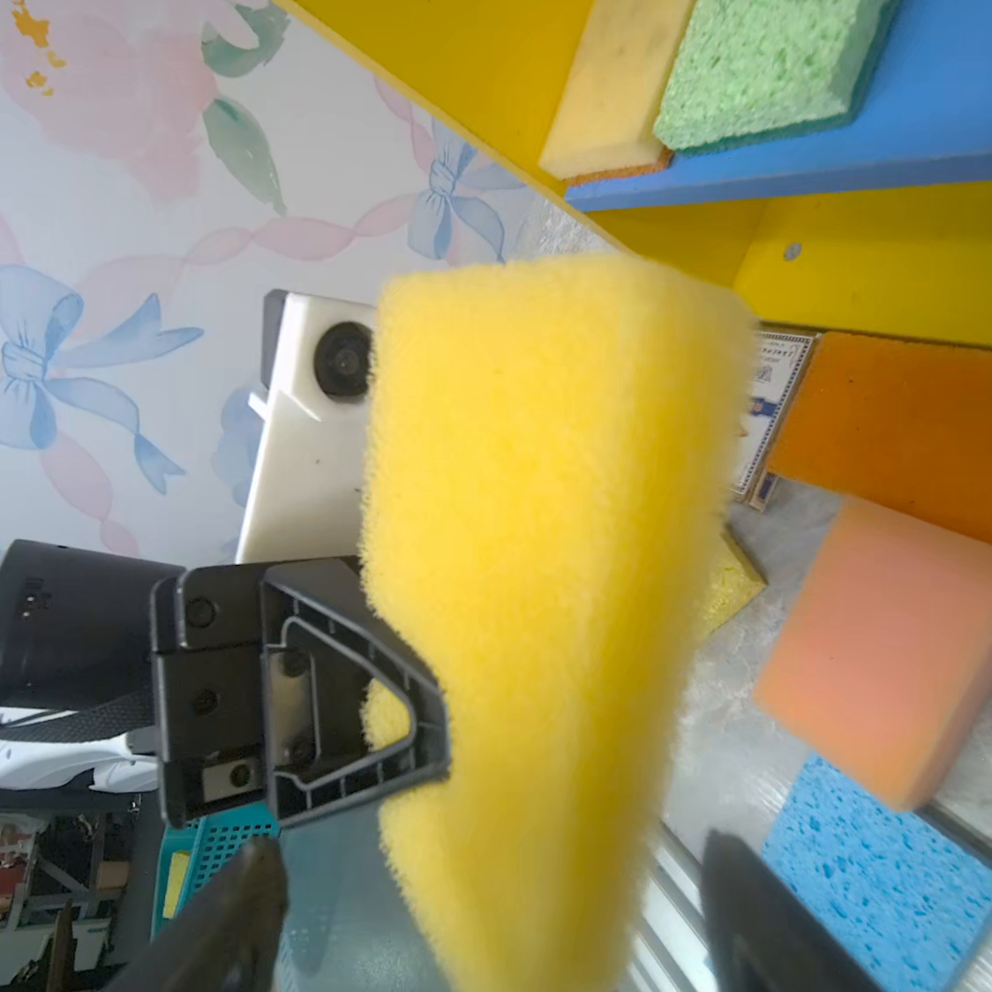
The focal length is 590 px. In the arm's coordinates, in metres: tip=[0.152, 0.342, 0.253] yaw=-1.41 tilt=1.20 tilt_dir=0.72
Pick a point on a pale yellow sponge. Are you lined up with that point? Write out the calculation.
Pale yellow sponge: pixel (561, 372)
Going straight down, the gripper lands at: (989, 840)
Error right in the image ≈ 0.039 m (as if seen from straight overhead; perspective puts the point's pixel left of the landing spot)
Error up in the image ≈ 0.061 m
Image right, in the arm's axes = (cos(yaw), sin(yaw)) = (cos(-1.41), sin(-1.41)) = (0.160, -0.987)
Image up, in the arm's axes = (-sin(yaw), cos(yaw)) = (0.987, 0.160)
Move = error right × image right + error up × image up = 0.039 × (0.160, -0.987) + 0.061 × (0.987, 0.160) = (0.066, -0.029) m
New position = tip + move = (0.152, 0.342) + (0.066, -0.029) = (0.218, 0.313) m
Length of the move = √(0.066² + (-0.029)²) = 0.072 m
Lined up (within 0.02 m)? 0.072 ≥ 0.02, so no
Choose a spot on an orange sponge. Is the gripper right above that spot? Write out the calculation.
Orange sponge: pixel (914, 608)
Going straight down, the gripper lands at: (989, 840)
Error right in the image ≈ 0.009 m (as if seen from straight overhead; perspective puts the point's pixel left of the landing spot)
Error up in the image ≈ 0.079 m
Image right, in the arm's axes = (cos(yaw), sin(yaw)) = (cos(-1.41), sin(-1.41)) = (0.160, -0.987)
Image up, in the arm's axes = (-sin(yaw), cos(yaw)) = (0.987, 0.160)
Move = error right × image right + error up × image up = 0.009 × (0.160, -0.987) + 0.079 × (0.987, 0.160) = (0.079, 0.004) m
New position = tip + move = (0.152, 0.342) + (0.079, 0.004) = (0.231, 0.346) m
Length of the move = √(0.079² + 0.004²) = 0.079 m
Lined up (within 0.02 m)? 0.079 ≥ 0.02, so no
